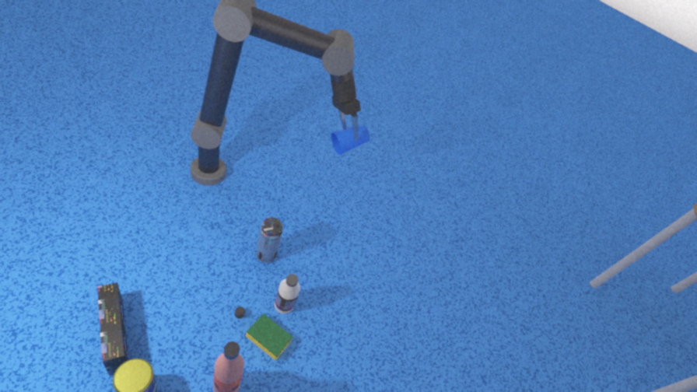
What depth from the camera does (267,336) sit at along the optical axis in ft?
3.416

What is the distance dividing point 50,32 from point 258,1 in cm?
97.6

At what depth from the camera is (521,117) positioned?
2.128m

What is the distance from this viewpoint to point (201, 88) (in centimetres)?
162.7

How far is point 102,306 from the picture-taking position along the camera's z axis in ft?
3.043

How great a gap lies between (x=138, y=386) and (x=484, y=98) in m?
1.956

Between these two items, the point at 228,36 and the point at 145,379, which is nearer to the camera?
the point at 145,379

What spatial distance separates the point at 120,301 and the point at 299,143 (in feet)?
2.709

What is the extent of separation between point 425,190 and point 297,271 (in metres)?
0.626

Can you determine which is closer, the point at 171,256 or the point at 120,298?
the point at 120,298

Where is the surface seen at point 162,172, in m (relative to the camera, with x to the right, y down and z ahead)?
(-0.593, -0.076, 1.319)

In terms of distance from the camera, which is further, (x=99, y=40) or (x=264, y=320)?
(x=99, y=40)

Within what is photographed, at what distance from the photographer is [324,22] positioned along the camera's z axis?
2237 mm

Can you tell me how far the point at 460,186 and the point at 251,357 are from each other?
1028mm

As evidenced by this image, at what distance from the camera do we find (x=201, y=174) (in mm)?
1309

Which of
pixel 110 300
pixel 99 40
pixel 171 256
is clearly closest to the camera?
pixel 110 300

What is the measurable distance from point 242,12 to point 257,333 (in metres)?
0.759

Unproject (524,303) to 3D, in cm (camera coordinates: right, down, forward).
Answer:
(57.8, 35.3, 135.9)

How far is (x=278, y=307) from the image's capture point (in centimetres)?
110.8

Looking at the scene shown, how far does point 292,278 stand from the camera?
3.403 feet

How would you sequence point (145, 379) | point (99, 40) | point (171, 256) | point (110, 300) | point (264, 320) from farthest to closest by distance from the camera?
point (99, 40)
point (171, 256)
point (264, 320)
point (110, 300)
point (145, 379)

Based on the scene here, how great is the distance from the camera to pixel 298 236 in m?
1.298

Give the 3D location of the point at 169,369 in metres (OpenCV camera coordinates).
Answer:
(-0.417, 0.403, 0.964)
